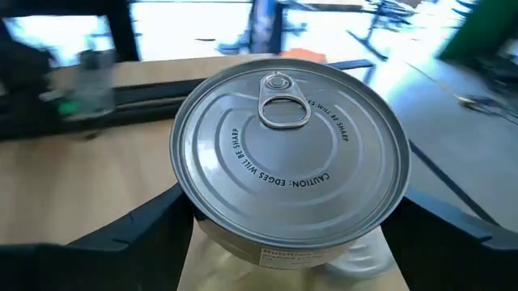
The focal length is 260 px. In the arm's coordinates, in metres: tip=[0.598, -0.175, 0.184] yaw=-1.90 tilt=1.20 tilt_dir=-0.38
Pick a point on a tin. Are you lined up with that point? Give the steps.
Tin: at (290, 162)
Where the gripper would land if it went straight down: (288, 190)
Gap right in the image ≈ -0.005 m
Gap up in the image ≈ -0.007 m (as if seen from straight overhead; perspective puts the point's pixel above the landing spot)
Image right, in the arm's axes = (cos(yaw), sin(yaw)) = (cos(-1.90), sin(-1.90)) = (-0.323, -0.946)
Image up, in the arm's axes = (-sin(yaw), cos(yaw)) = (0.946, -0.323)
Move = gap right × image right + gap up × image up = -0.005 × (-0.323, -0.946) + (-0.007) × (0.946, -0.323) = (-0.005, 0.007) m
New position = tip + move = (0.598, -0.175) + (-0.005, 0.007) = (0.593, -0.168) m
Distance to move = √((-0.005)² + 0.007²) = 0.009 m
Lined up (within 0.02 m)? 0.009 < 0.02, so yes
